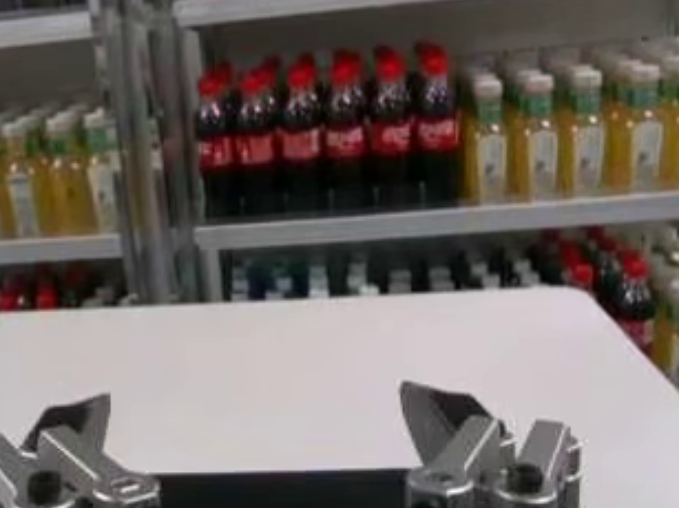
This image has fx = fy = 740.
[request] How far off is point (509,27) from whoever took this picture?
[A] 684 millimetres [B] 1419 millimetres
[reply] [B] 1419 millimetres
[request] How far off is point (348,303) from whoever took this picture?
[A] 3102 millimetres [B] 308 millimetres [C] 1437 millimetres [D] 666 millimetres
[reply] [D] 666 millimetres
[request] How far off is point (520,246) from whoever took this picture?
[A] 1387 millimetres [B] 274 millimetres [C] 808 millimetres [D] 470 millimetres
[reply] [A] 1387 millimetres
